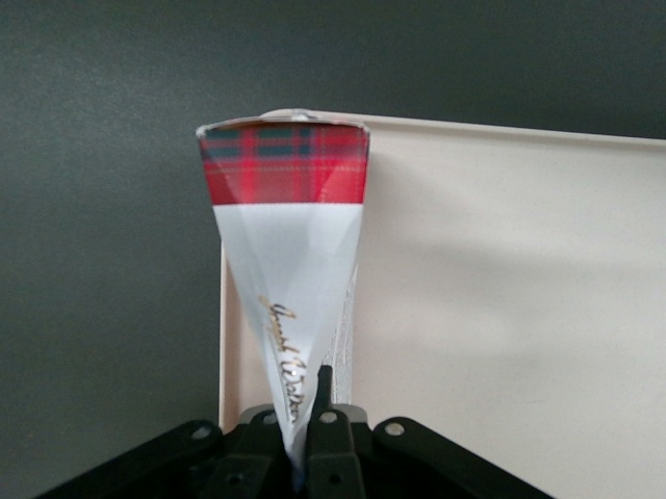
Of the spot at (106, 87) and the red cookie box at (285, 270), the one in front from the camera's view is the red cookie box at (285, 270).
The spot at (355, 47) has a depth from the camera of twenty-two centimetres.
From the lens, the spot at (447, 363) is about twenty-four centimetres away.
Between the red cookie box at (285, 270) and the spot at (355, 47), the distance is sixteen centimetres.
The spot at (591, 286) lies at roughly twenty-four centimetres from the camera.
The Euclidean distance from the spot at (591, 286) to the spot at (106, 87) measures thirty centimetres.
